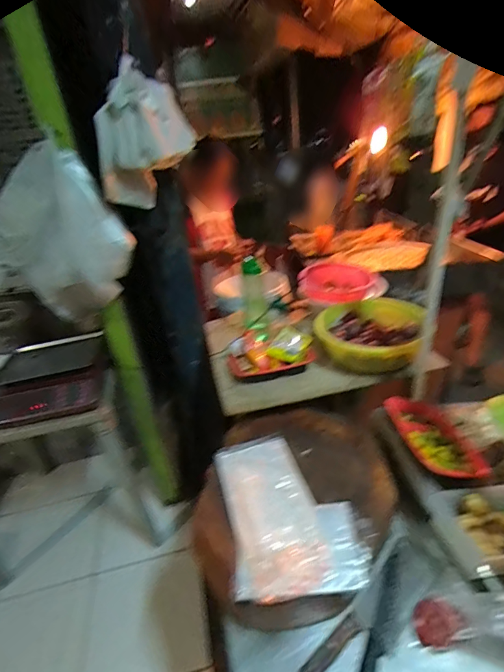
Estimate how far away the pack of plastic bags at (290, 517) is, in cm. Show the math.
Opposite edges: (277, 436), (302, 597)
Physical size ≈ 31.5 cm
Apparent size = √((302 - 277)² + (597 - 436)²) = 163 px
Focal length ≈ 380 px
Depth = focal length · physical size / apparent size = 380 · 31.5 / 163 = 73.4 cm
